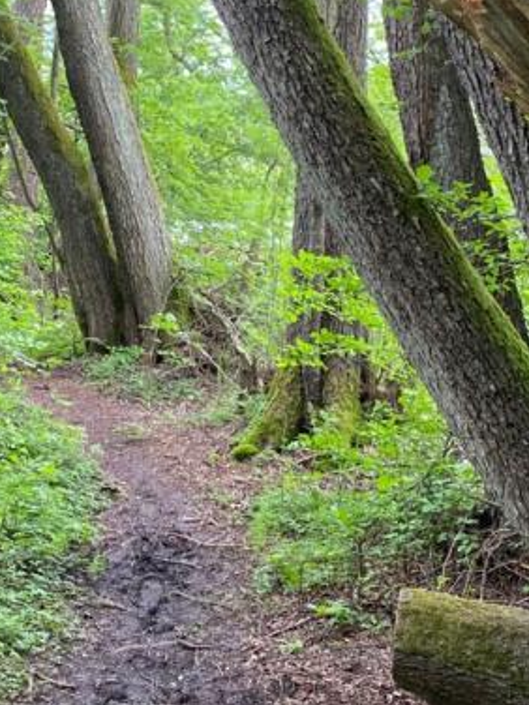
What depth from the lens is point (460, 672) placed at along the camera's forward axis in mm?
3838

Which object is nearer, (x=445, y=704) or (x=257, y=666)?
(x=445, y=704)

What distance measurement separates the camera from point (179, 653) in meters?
4.99

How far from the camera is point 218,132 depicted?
15.7 m

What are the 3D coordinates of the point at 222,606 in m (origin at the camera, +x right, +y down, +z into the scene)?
(-0.25, 1.45, 5.60)

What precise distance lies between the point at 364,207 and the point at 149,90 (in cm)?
1241

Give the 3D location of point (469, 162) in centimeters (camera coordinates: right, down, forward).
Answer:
(114, -107, 527)

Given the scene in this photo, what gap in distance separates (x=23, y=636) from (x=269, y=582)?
156 centimetres

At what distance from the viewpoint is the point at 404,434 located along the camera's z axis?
578 centimetres

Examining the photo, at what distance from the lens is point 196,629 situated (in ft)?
17.4

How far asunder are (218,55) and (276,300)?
6967 millimetres

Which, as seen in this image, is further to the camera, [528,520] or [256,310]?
[256,310]

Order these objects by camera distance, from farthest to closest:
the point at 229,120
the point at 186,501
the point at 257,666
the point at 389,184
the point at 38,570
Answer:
the point at 229,120, the point at 186,501, the point at 38,570, the point at 257,666, the point at 389,184

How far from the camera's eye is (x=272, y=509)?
6.60 m

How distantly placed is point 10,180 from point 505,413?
1597cm

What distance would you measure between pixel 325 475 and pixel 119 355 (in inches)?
222

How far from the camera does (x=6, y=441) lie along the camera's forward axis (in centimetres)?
704

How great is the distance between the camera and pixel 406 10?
483 centimetres

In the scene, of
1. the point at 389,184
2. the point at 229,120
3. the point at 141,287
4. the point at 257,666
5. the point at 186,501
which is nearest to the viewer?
the point at 389,184

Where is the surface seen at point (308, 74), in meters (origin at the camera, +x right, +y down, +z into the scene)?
(0.18, -1.15, 3.81)

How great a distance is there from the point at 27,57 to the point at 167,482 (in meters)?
6.39

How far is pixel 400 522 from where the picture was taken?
17.7ft
